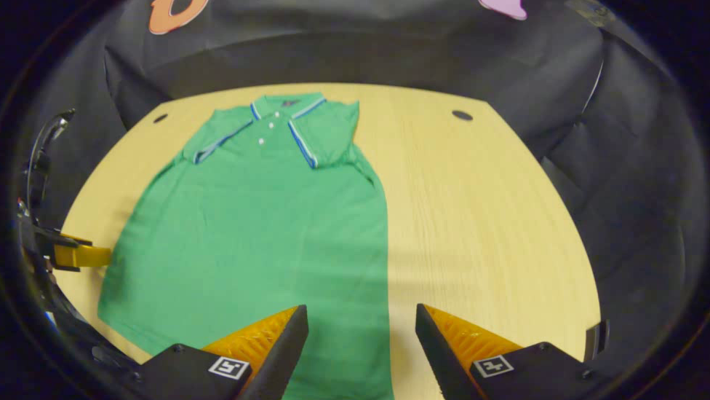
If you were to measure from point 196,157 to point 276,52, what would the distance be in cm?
40.7

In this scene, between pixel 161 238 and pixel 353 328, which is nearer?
pixel 353 328

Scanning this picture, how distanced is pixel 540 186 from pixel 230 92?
32.44 inches

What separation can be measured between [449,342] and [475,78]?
712 millimetres

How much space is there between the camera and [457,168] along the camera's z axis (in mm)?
349

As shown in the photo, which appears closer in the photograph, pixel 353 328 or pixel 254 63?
pixel 353 328

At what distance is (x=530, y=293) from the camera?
0.20 m

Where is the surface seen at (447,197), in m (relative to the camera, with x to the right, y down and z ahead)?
(0.127, -0.004, 0.302)

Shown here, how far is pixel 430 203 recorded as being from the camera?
293mm

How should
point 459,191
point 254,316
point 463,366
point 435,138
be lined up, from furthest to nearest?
point 435,138 → point 459,191 → point 254,316 → point 463,366

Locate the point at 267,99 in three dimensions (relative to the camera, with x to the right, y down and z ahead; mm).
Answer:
(-213, -280, 495)

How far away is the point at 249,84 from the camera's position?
22.49 inches

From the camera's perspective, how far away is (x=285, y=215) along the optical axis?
0.864ft

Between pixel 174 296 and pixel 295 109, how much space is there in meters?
0.45

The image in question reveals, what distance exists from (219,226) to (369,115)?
1.222ft

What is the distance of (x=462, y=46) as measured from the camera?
17.42 inches

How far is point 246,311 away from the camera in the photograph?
181 mm

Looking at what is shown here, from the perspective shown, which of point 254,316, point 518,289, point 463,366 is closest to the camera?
point 463,366

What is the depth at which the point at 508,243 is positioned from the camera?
0.25 metres

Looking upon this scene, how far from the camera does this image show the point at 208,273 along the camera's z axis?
0.661 ft

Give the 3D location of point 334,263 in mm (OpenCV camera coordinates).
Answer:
(-21, 72, 226)

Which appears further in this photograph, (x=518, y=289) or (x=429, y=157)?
(x=429, y=157)

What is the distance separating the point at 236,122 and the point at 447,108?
0.50m
